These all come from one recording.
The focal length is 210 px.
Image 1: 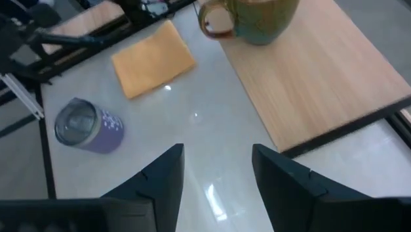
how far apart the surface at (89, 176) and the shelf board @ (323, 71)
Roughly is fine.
530mm.

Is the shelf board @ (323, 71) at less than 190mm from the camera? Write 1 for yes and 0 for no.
0

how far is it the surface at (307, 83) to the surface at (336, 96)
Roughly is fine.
42mm.

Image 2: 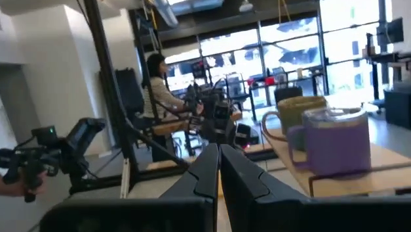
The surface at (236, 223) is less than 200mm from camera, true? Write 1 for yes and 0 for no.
1

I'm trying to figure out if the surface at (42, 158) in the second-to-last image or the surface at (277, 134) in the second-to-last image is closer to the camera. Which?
The surface at (277, 134) in the second-to-last image.

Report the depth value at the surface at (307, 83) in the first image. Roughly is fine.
316mm.

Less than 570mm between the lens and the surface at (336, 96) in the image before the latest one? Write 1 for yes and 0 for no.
1

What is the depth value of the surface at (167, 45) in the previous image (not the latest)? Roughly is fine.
540mm.

